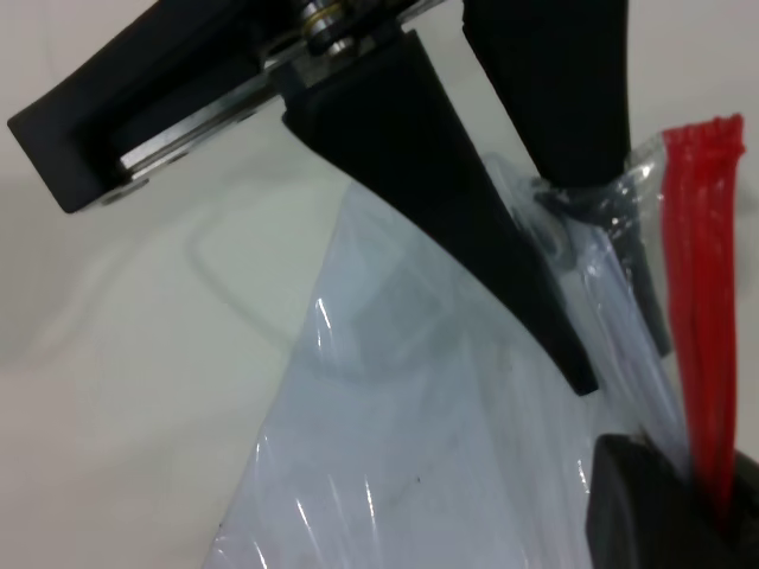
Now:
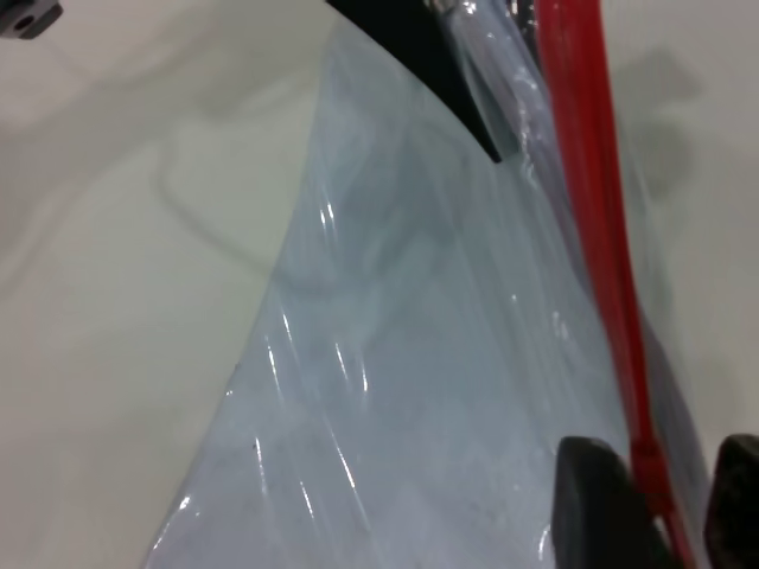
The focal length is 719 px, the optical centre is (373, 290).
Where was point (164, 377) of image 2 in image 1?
[232, 479]
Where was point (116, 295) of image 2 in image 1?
[176, 384]
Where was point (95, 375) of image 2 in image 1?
[154, 473]
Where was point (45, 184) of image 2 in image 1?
[94, 258]
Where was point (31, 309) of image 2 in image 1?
[80, 397]
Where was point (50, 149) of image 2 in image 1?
[99, 221]
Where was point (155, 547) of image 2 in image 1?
out of view
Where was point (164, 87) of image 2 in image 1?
[224, 157]
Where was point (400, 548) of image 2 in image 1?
out of view
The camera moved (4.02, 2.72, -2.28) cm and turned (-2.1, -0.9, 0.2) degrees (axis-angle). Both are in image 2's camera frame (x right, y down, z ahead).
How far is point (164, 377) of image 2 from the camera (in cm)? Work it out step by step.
Same point in image 1: (232, 479)
Lens distortion: small
With the camera's turn undone = (232, 479) rotated by (2.1, 0.9, -0.2) degrees = (245, 451)
Parallax in x = 245 − 164 = 81 px
Pixels from centre = 245 − 373 = -128 px
Depth = (focal length × move right − pixels from centre × move ahead) / parallax = (719 × 4.02 − (-128) × (-2.28)) / 81 = (2890.38 − 291.84) / 81 = 2598.54 / 81 = 32.1 cm
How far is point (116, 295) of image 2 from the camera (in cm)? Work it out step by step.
Same point in image 1: (176, 384)
Lens distortion: small
With the camera's turn undone = (176, 384) rotated by (2.1, 0.9, -0.2) degrees = (189, 358)
Parallax in x = 189 − 116 = 73 px
Pixels from centre = 189 − 373 = -184 px
Depth = (focal length × move right − pixels from centre × move ahead) / parallax = (719 × 4.02 − (-184) × (-2.28)) / 73 = (2890.38 − 419.52) / 73 = 2470.86 / 73 = 33.8 cm
